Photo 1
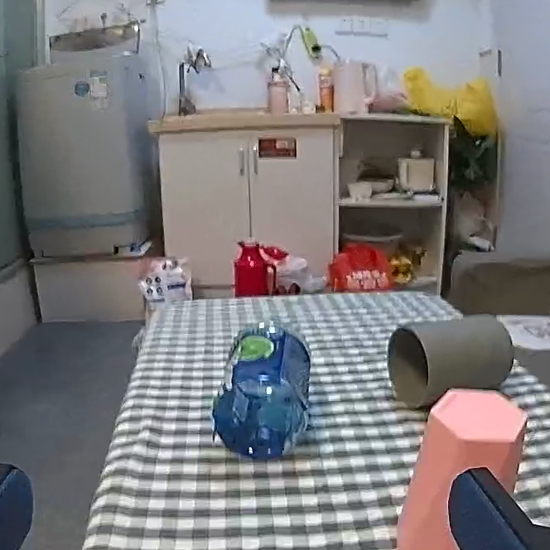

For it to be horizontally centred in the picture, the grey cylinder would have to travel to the left.
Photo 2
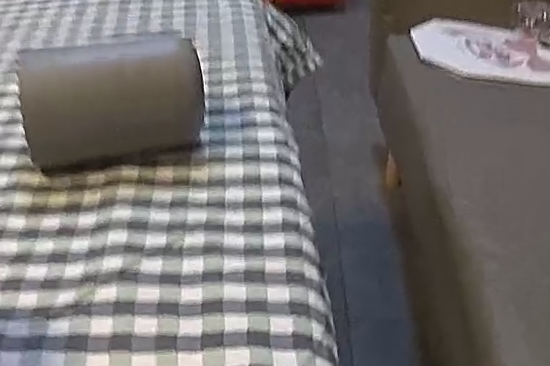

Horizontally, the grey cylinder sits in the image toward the left.
